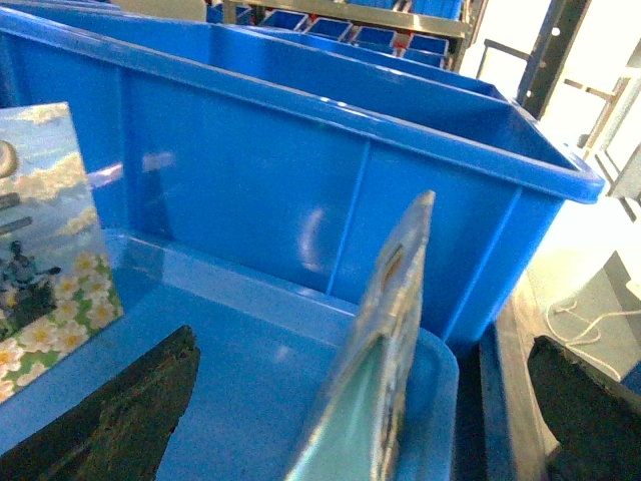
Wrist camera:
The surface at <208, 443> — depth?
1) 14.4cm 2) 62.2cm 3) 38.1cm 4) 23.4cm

4) 23.4cm

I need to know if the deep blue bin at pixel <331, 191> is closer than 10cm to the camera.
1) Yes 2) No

2) No

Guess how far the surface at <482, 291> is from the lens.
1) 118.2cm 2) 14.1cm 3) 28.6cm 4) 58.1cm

3) 28.6cm

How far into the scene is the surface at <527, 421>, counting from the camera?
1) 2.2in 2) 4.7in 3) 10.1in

3) 10.1in

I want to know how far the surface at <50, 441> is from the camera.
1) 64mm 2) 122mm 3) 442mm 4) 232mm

1) 64mm

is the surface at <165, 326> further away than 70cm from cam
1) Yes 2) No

2) No

